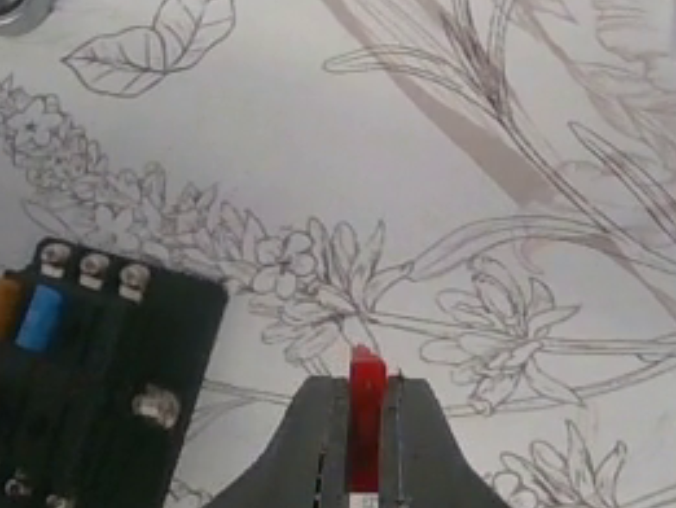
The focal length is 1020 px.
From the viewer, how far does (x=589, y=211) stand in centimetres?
29.7

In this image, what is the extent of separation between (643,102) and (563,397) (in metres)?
0.091

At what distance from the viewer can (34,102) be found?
363 millimetres

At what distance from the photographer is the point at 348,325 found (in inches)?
12.22

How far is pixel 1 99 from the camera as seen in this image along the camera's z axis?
367 millimetres

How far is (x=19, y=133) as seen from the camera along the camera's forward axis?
14.22 inches

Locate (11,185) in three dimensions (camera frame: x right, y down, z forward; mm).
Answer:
(-113, -24, 357)

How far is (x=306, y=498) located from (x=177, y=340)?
0.750 feet

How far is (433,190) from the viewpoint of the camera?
312 mm

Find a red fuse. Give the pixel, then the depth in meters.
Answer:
(366, 410), 0.128 meters

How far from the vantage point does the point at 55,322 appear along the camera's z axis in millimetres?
316

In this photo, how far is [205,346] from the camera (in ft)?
1.043

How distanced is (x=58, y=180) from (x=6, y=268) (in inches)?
1.36

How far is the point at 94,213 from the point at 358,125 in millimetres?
94

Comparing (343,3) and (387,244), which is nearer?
(387,244)

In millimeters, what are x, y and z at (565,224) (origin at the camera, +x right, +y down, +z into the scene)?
(67, -9, 299)
